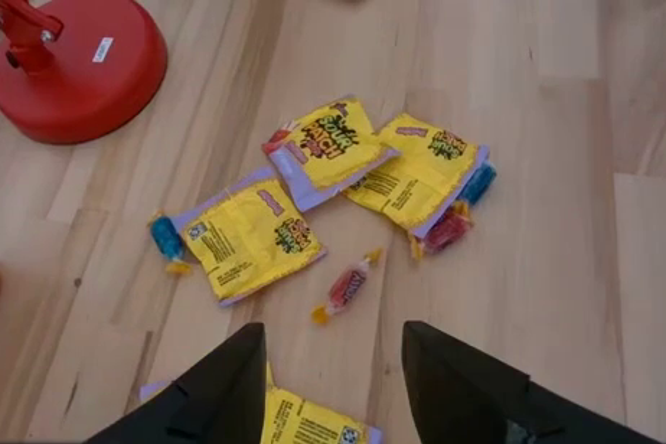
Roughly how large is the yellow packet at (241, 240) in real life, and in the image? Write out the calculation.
Real size ≈ 7.2 cm
Edges: (201, 262), (296, 210)
Apparent size = √((296 - 201)² + (262 - 210)²) = 108 px
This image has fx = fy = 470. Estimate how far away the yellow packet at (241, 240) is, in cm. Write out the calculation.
Distance from the camera = focal length · real size / apparent size = 470 · 7.2 / 108 = 31.3 cm
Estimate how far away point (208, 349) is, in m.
0.298
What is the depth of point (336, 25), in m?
0.386
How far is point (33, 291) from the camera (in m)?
0.330
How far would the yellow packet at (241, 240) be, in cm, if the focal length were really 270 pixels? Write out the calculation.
Distance from the camera = focal length · real size / apparent size = 270 · 7.2 / 108 = 18.0 cm
